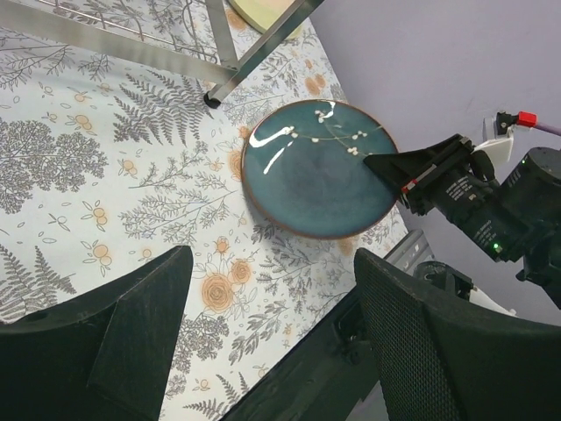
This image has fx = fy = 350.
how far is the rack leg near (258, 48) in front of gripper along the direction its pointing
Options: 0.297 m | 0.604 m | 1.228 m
0.297 m

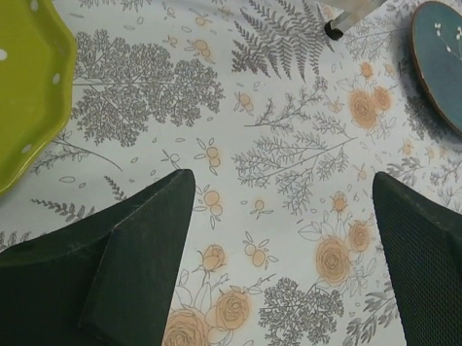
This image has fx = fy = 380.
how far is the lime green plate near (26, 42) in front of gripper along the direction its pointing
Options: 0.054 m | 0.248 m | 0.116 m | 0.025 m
0.116 m

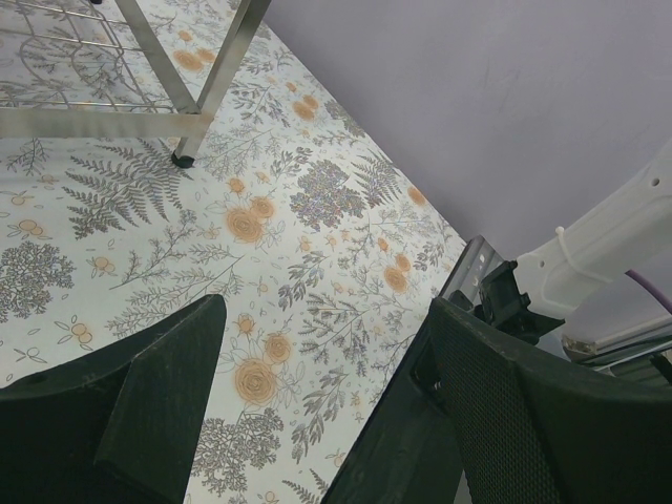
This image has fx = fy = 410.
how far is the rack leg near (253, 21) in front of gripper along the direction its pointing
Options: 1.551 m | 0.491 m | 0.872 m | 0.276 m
0.276 m

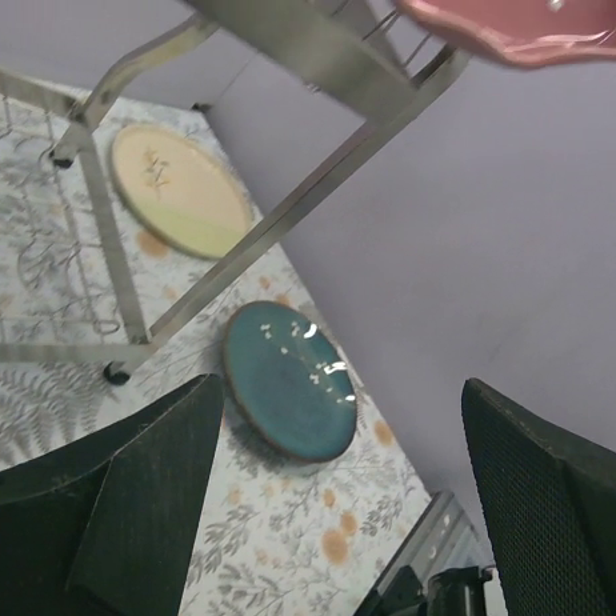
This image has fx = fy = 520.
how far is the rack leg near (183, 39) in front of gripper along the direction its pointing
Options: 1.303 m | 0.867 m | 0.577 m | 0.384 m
0.384 m

